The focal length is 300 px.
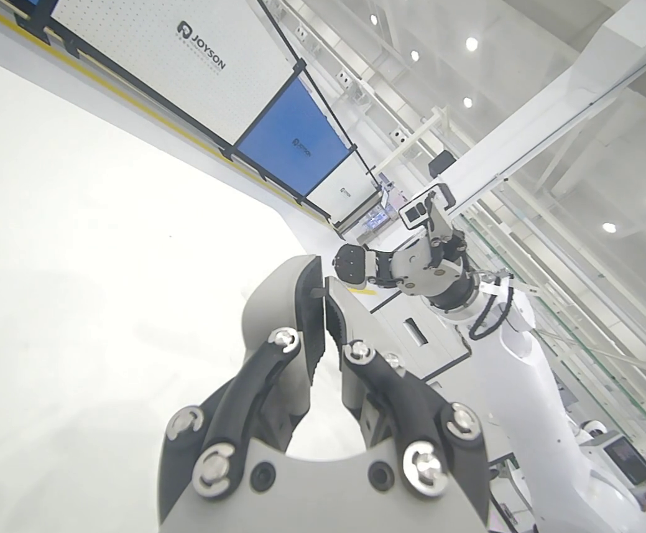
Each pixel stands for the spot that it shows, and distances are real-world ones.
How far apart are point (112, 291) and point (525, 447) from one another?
464mm

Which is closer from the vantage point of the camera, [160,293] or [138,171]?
[160,293]

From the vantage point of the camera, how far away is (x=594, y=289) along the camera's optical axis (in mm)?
4068

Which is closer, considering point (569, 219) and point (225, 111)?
point (225, 111)

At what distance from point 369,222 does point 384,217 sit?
25.8 centimetres

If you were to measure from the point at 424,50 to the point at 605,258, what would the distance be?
433.8 cm

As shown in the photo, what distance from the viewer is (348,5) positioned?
5.34 m

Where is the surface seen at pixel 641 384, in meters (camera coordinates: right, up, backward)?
(4.665, -1.715, -3.922)

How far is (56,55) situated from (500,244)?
5.56 m

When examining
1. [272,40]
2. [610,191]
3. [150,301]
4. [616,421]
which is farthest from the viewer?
[616,421]

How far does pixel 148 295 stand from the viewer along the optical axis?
0.896ft

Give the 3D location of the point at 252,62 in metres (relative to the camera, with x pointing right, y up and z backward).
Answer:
(-0.487, 1.407, -1.984)

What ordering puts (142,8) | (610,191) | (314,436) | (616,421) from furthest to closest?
1. (616,421)
2. (610,191)
3. (142,8)
4. (314,436)

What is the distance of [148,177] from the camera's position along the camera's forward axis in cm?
39.9

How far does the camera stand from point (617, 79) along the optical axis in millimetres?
2396

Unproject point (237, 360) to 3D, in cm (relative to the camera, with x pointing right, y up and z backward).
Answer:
(-9.5, -10.4, -30.7)

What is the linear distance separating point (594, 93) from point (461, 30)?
2161 mm

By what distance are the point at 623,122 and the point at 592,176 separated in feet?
2.87

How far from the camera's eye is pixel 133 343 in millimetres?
230

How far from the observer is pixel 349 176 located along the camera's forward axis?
362.9 cm

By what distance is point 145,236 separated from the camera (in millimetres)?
322

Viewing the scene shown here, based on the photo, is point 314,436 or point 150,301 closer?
point 150,301

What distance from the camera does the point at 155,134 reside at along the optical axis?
5.668ft
